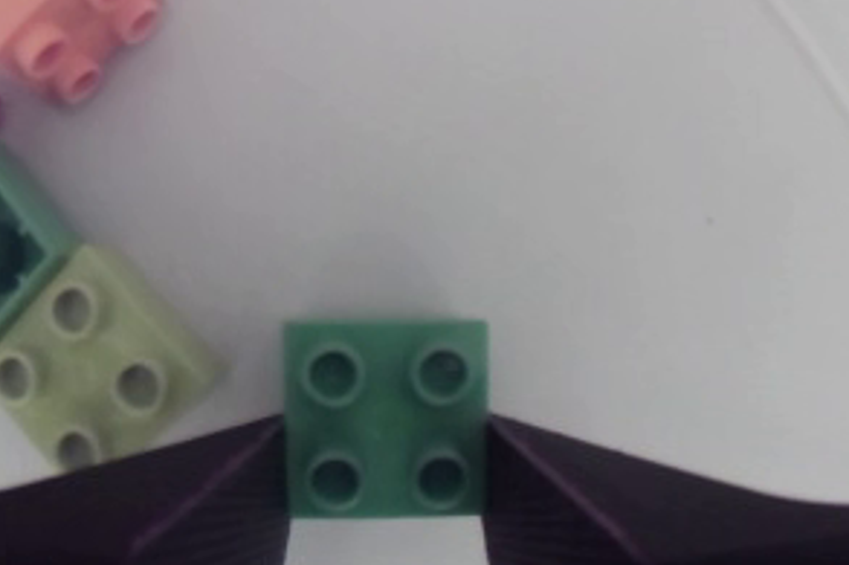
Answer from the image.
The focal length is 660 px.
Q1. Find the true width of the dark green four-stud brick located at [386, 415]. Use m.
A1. About 0.031 meters

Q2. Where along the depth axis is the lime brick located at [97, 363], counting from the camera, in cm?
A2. About 9.6 centimeters

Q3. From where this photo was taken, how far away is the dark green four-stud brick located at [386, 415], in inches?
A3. About 3.9 inches

